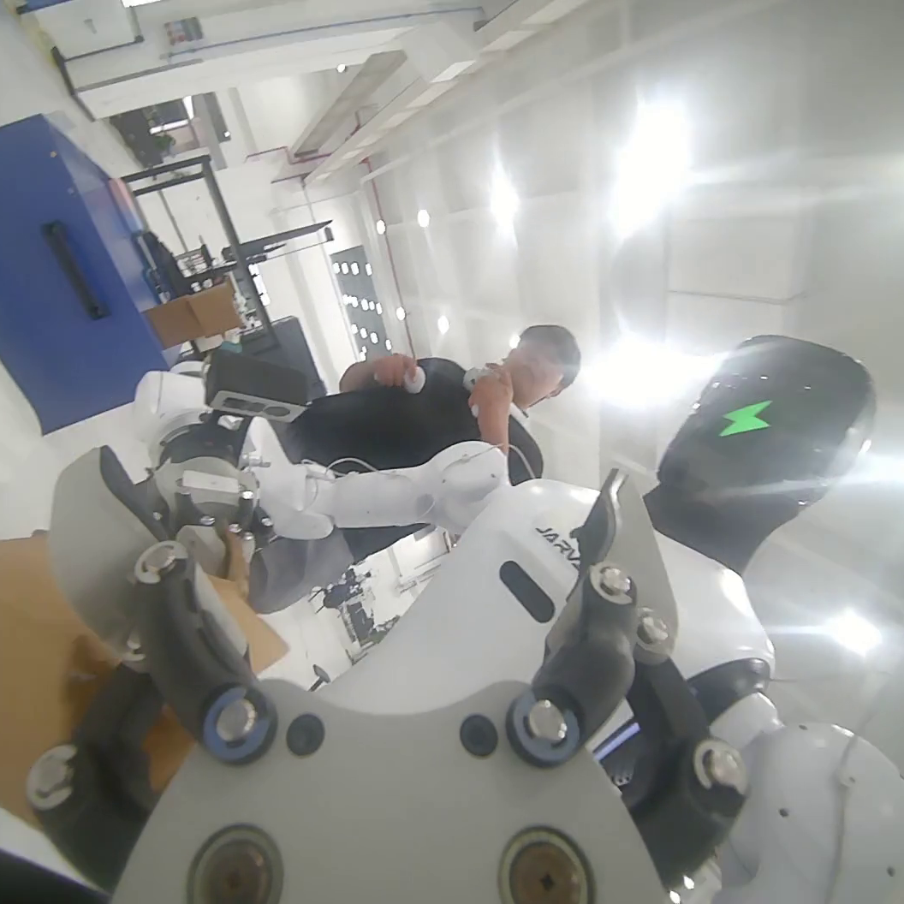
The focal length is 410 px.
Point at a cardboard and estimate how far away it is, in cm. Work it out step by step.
Pixel: (210, 312)
Edge pixels: (187, 295), (201, 337)
Size in the image = √((201 − 187)² + (337 − 295)²) = 44 px
Actual size ≈ 8.5 cm
Depth = focal length × actual size ÷ size in the image = 410 × 8.5 ÷ 44 = 79.2 cm
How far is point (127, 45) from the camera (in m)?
4.26
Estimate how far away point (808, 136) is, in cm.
278.2
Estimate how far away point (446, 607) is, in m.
0.43
